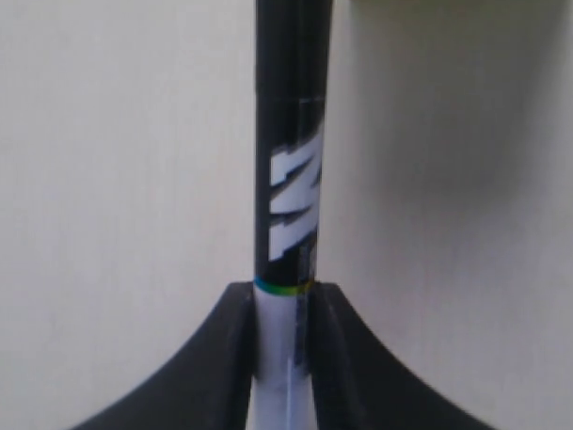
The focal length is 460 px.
What is the depth value of the surface at 270,69?
Answer: 81 millimetres
Of the surface at 424,346 and the surface at 259,332, which lies nearer to the camera?
Answer: the surface at 259,332
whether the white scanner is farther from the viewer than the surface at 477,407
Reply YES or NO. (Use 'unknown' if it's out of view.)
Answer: unknown
Ranking the marker and the surface at 442,13 by distance from the camera, which comes out farther? (Use 'unknown' if it's out of view.)
Answer: the surface at 442,13
